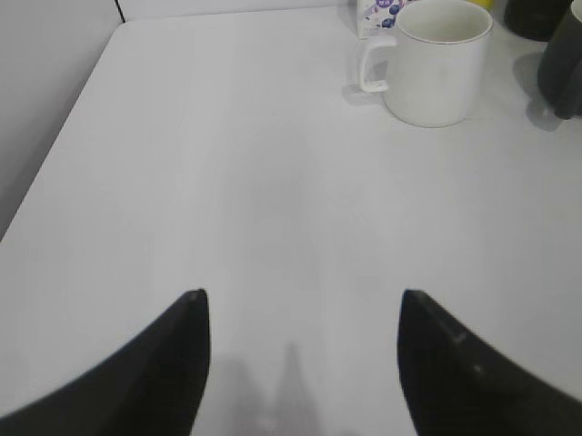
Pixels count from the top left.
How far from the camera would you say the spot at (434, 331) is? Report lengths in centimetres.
9.3 centimetres

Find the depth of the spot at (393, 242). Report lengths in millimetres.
341 millimetres

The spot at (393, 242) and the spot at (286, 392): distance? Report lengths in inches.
5.3 inches

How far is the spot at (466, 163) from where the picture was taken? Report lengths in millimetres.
392 millimetres

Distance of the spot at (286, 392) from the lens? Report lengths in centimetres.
27.3 centimetres

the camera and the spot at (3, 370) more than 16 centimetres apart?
yes

